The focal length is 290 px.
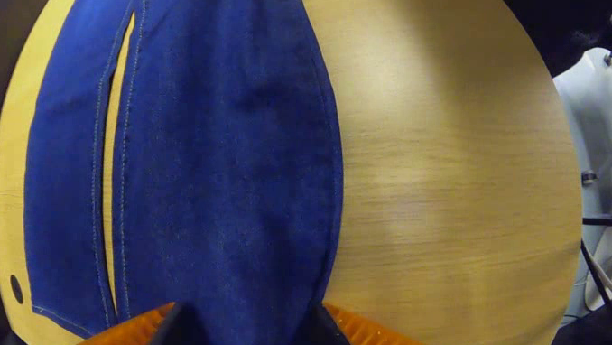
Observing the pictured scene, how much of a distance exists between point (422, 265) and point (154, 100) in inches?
6.81

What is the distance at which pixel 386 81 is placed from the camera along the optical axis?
129 millimetres

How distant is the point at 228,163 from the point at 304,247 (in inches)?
2.23

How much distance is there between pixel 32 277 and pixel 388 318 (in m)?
0.287

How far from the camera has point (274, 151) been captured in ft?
0.430

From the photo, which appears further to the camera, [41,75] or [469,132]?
[41,75]

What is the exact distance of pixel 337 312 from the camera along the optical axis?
111 millimetres

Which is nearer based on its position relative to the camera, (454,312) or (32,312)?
(454,312)

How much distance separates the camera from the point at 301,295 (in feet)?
0.395

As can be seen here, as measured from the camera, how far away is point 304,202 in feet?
0.415

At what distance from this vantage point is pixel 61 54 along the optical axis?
18.4 centimetres

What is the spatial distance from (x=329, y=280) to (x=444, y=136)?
90 millimetres

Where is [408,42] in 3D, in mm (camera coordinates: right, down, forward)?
(56, -74, 129)

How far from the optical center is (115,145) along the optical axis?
15.2 cm

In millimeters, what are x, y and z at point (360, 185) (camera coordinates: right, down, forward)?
(24, 6, 126)

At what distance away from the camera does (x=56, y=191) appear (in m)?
0.160
